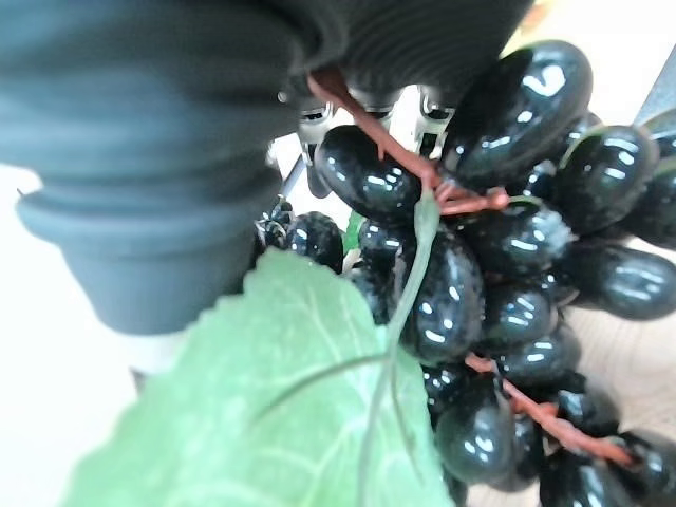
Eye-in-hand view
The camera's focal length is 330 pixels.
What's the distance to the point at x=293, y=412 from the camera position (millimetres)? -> 61mm
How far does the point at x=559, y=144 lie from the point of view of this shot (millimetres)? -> 72mm
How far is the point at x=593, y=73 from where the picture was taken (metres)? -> 0.067m
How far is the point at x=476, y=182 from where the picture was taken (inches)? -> 2.9in
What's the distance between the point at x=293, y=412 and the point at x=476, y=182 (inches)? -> 2.4in
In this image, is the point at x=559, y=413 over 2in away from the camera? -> yes
